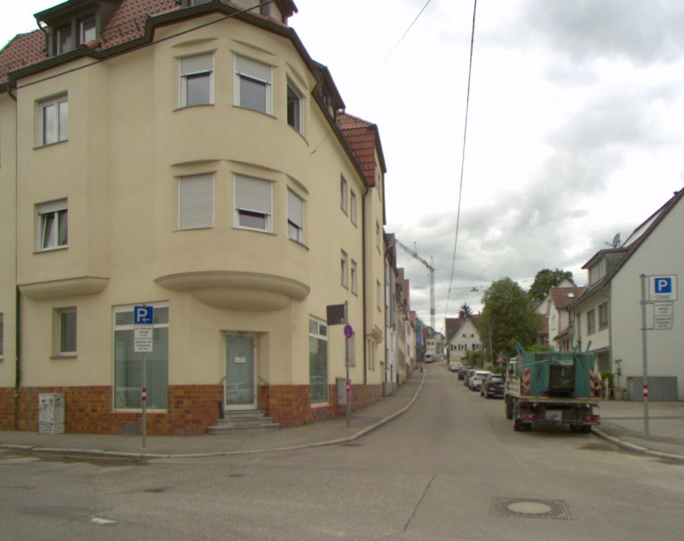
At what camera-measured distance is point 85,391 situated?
12.8 metres

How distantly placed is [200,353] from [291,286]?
2.90 m

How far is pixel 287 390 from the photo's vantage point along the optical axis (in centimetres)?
1243

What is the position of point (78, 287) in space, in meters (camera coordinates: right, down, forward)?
(-7.16, 0.57, 13.11)

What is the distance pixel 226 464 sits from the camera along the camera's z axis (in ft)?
28.8

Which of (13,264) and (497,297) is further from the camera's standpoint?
(497,297)

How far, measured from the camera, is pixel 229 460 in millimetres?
9008

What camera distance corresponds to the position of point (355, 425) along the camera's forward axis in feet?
45.0

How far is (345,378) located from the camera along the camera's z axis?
17.3 meters

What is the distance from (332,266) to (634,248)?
17262mm

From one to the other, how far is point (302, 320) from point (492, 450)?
657 cm

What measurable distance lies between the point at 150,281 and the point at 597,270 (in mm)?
25044

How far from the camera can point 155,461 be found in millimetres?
9254

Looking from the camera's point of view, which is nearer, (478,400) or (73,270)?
(73,270)

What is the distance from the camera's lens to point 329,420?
15.1 meters

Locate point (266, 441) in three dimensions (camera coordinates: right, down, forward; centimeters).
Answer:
(-188, 420, 1081)

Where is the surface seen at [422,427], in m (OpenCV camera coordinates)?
(2.89, 5.51, 15.37)

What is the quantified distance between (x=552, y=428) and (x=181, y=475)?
347 inches

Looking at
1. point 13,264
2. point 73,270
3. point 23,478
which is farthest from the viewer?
point 13,264

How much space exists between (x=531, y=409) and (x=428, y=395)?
2286cm

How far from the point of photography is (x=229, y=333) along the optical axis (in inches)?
481

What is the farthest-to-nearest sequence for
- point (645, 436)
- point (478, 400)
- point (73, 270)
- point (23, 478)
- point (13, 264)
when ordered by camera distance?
1. point (478, 400)
2. point (13, 264)
3. point (73, 270)
4. point (645, 436)
5. point (23, 478)

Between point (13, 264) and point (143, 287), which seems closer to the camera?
point (143, 287)
